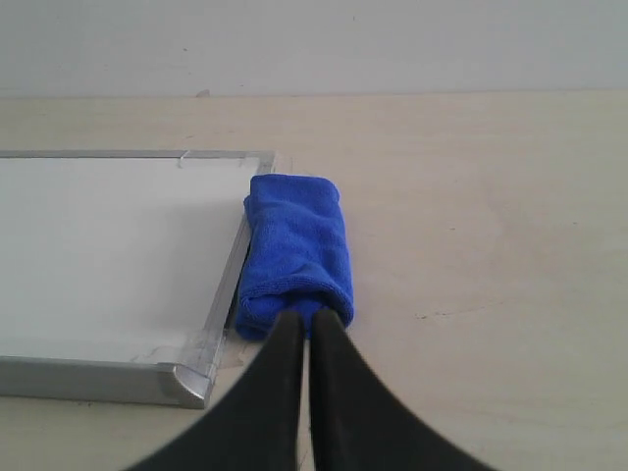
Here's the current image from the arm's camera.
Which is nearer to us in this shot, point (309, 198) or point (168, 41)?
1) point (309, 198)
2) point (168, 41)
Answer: 1) point (309, 198)
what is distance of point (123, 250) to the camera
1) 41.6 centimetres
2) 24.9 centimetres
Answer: 1) 41.6 centimetres
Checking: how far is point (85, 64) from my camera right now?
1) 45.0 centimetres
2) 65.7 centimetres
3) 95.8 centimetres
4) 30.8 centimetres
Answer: 2) 65.7 centimetres
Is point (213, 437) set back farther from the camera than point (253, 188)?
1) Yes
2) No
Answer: 2) No
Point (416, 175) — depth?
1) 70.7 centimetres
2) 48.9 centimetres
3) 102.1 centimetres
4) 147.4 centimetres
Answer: 2) 48.9 centimetres
